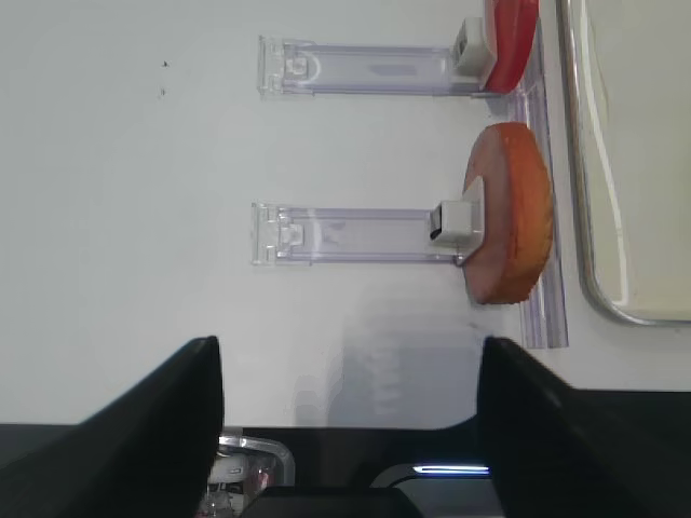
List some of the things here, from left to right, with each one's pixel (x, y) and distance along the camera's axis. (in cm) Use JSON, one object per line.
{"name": "clear plastic rail", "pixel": [285, 66], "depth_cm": 35.3}
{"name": "clear plastic rail", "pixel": [451, 232], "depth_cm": 28.6}
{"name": "brown round slice", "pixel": [513, 255], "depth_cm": 23.6}
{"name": "red round object", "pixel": [515, 21], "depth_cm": 28.9}
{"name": "metal tray", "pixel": [631, 245], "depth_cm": 33.2}

